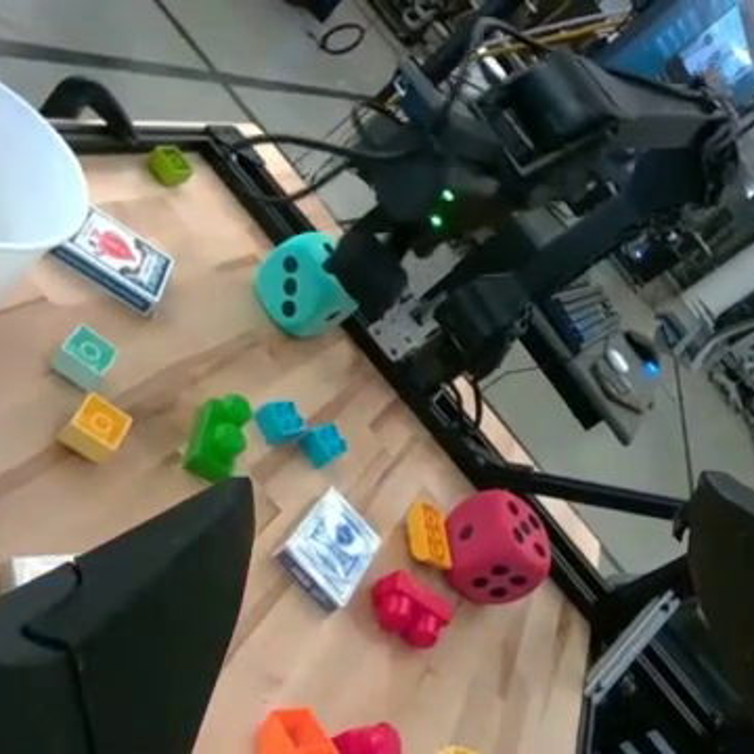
Compared with the left side of the image, does the right side show more or less of the small teal block at (86, 355)? Format: JSON Answer: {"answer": "less"}
Suppose the green block at (216, 447) is dragged straight away from the small teal block at (86, 355). Which way does it move in the camera's view, right or left? Format: JSON Answer: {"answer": "right"}
